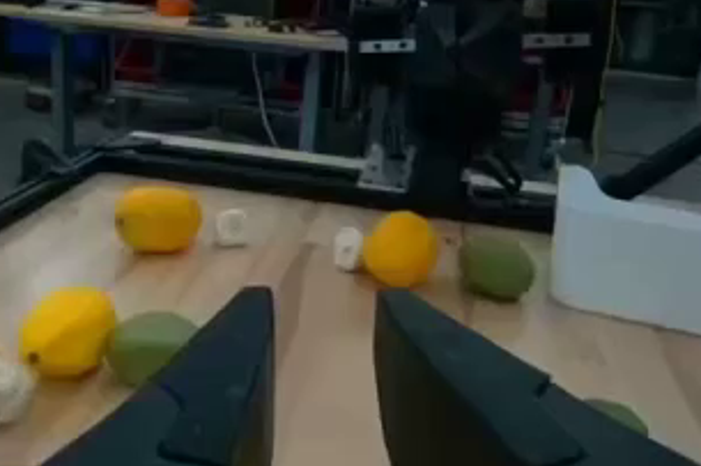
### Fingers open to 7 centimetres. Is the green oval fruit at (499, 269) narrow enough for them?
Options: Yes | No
Yes

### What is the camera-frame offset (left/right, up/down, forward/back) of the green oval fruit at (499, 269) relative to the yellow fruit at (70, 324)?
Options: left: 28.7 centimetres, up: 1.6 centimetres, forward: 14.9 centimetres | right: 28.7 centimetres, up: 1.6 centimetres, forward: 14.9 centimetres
right: 28.7 centimetres, up: 1.6 centimetres, forward: 14.9 centimetres

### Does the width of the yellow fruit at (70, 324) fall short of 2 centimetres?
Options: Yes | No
No

